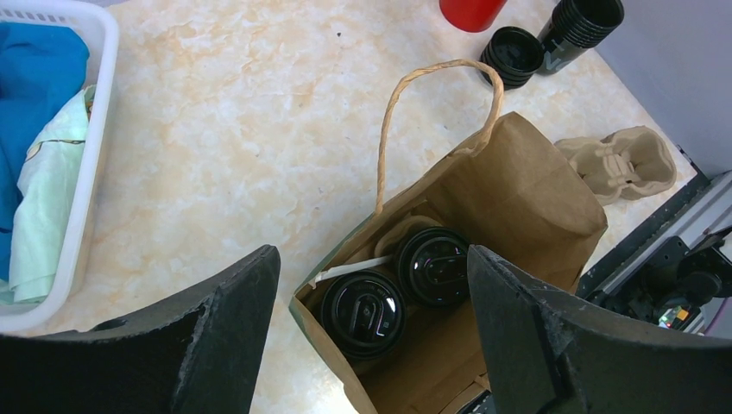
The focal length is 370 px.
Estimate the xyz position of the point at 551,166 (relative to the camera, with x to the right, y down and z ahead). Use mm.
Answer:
(138, -32, 285)

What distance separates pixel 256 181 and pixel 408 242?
0.23 meters

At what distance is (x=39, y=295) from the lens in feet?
1.06

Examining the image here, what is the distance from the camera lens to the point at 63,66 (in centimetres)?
40.9

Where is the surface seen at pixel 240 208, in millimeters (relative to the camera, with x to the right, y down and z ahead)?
(-171, 2, 485)

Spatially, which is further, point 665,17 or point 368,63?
point 665,17

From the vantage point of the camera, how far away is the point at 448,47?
63.5cm

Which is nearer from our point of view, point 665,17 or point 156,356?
point 156,356

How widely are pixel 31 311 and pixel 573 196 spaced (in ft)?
1.51

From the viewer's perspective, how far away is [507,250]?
15.11 inches

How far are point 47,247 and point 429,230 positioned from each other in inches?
14.14

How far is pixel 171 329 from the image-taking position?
7.2cm

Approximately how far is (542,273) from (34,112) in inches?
20.70

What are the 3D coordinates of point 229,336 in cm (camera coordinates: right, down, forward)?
(-3.8, 3.5, 9.9)

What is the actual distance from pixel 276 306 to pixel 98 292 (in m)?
0.20

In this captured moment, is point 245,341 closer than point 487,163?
Yes

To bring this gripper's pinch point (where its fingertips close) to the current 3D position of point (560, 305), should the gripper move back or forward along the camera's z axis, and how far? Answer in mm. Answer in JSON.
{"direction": "back", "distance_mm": 62}

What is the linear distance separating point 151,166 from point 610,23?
0.68 meters

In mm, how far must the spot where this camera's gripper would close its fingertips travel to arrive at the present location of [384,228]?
312

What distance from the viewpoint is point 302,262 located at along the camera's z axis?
0.48 metres

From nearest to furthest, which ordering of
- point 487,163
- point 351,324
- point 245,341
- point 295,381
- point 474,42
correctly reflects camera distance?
point 245,341, point 487,163, point 351,324, point 295,381, point 474,42

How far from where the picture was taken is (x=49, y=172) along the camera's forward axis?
0.35 metres

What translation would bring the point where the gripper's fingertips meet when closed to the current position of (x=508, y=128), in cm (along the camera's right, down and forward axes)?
(10.6, -8.0, 13.9)

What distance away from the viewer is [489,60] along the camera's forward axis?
0.59 metres

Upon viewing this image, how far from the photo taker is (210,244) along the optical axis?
1.524ft

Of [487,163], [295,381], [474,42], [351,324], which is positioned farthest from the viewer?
[474,42]

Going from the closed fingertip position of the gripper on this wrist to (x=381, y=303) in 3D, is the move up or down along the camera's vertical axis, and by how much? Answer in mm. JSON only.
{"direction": "down", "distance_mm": 76}
